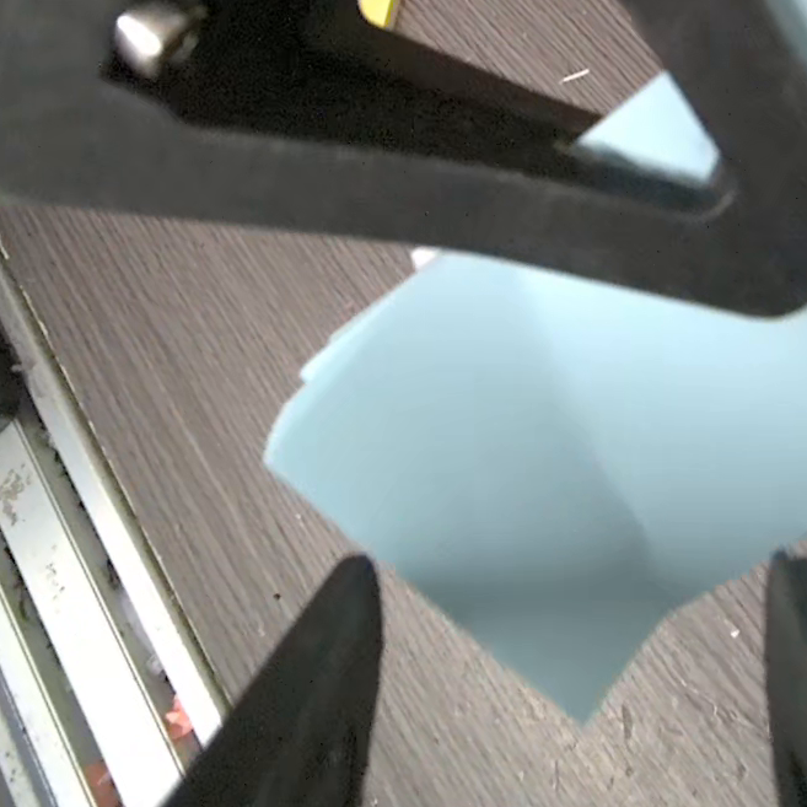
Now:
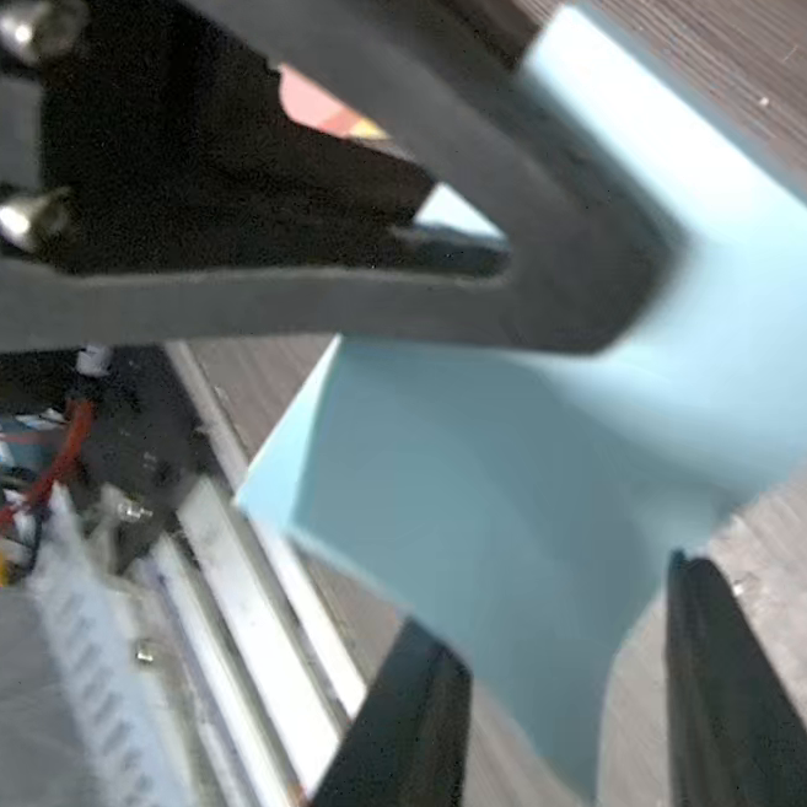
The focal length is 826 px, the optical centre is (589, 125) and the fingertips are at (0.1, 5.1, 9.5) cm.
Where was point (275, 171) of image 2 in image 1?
[375, 66]
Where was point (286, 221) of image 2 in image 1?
[427, 117]
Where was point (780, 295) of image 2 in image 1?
out of view
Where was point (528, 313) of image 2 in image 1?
[724, 260]
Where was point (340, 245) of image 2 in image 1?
[503, 151]
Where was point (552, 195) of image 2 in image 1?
[800, 127]
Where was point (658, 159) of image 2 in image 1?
out of view
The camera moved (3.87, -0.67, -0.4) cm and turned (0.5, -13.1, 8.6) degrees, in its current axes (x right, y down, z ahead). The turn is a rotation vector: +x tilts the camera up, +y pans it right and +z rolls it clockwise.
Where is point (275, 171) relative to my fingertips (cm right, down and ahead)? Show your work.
In image 1: (375, 66)
Lens distortion: small
With the camera's turn undone = (375, 66) rotated by (-0.5, 13.1, -8.6) degrees = (562, 93)
Shift in x = 562 - 275 = 287 px
Pixels from centre = 562 - 589 = -27 px
Depth = (focal length × move right - pixels from centre × move ahead) / shift = (826 × 3.87 - (-27) × (-0.4)) / 287 = (3196.62 - 10.8) / 287 = 3185.82 / 287 = 11.1 cm
Right of the camera = (x - centre x) × depth / focal length = (275 - 589) × 11.1 / 826 = -4.2 cm
Down from the camera = (y - centre y) × depth / focal length = (171 - 125) × 11.1 / 826 = 0.6 cm
From the fingertips = (right, down, depth) - fingertips = (-4.2, 0.6, 11.1) - (0.1, 5.1, 9.5) = (-4.3, -4.5, 1.6) cm
Between the fingers? no
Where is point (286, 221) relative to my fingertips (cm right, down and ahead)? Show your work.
In image 1: (427, 117)
Lens distortion: small
With the camera's turn undone = (427, 117) rotated by (-0.5, 13.1, -8.6) degrees = (618, 134)
Shift in x = 618 - 286 = 332 px
Pixels from centre = 618 - 589 = 29 px
Depth = (focal length × move right - pixels from centre × move ahead) / shift = (826 × 3.87 - 29 × (-0.4)) / 332 = (3196.62 - (-11.6)) / 332 = 3208.22 / 332 = 9.7 cm
Right of the camera = (x - centre x) × depth / focal length = (286 - 589) × 9.7 / 826 = -3.6 cm
Down from the camera = (y - centre y) × depth / focal length = (221 - 125) × 9.7 / 826 = 1.1 cm
From the fingertips = (right, down, depth) - fingertips = (-3.6, 1.1, 9.7) - (0.1, 5.1, 9.5) = (-3.7, -4.0, 0.2) cm
Between the fingers? no
